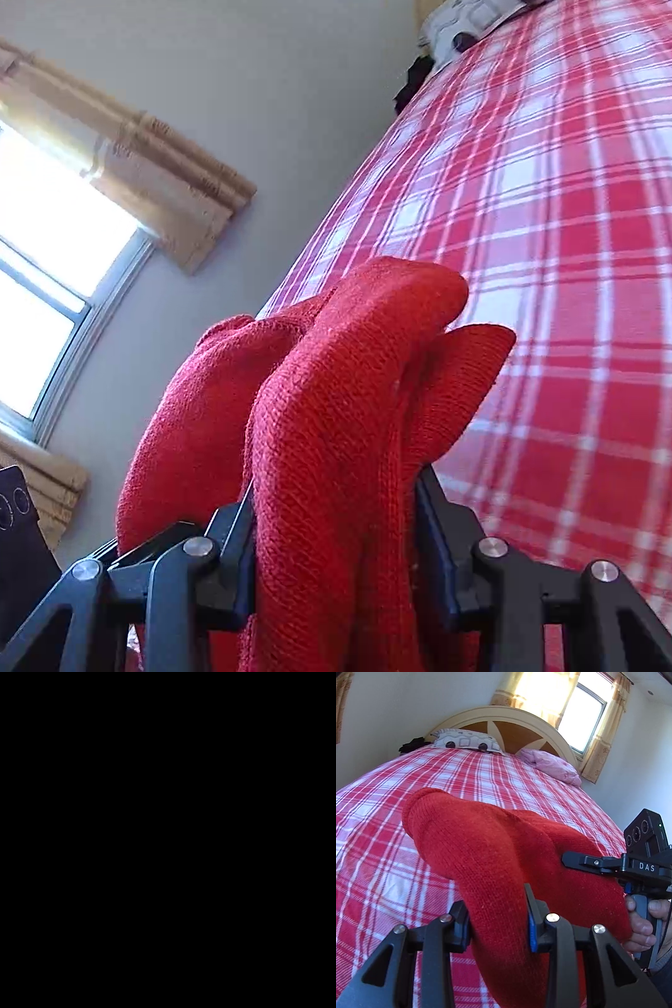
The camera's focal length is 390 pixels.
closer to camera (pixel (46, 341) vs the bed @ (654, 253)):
the bed @ (654, 253)
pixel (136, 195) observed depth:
121.0 centimetres
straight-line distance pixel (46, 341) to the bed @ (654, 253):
168.9 centimetres
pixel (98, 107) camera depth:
107.1 centimetres
